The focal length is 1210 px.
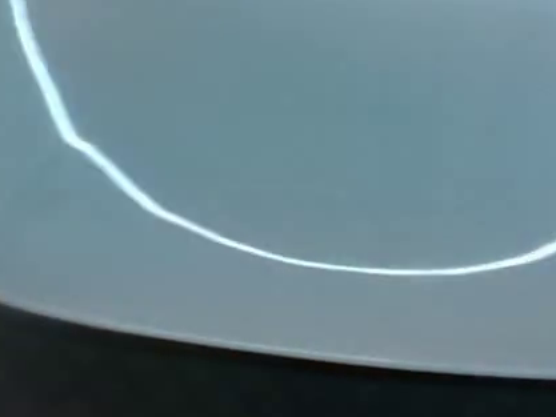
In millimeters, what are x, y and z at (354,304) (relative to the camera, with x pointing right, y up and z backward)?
(20, -25, -317)

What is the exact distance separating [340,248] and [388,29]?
0.193 ft

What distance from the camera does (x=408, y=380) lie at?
31.9 centimetres

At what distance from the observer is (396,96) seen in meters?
0.317

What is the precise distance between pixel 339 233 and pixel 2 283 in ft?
0.290

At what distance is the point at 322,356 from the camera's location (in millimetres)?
316

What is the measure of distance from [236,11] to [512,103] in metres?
0.076

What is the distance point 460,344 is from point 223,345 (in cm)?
6.1

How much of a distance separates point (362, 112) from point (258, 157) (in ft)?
0.098

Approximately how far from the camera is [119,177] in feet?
1.035

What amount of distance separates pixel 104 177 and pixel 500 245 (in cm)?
10.5

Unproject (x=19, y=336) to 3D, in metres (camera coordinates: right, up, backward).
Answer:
(-0.068, -0.033, -0.316)

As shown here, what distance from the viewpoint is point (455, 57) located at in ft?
1.042

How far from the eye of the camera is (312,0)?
0.317 metres

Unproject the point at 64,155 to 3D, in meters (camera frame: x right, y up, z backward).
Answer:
(-0.056, 0.014, -0.315)

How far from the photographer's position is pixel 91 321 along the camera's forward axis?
31.2 centimetres

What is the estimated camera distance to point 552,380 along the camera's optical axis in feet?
1.047

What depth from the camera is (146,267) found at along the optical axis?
314 mm
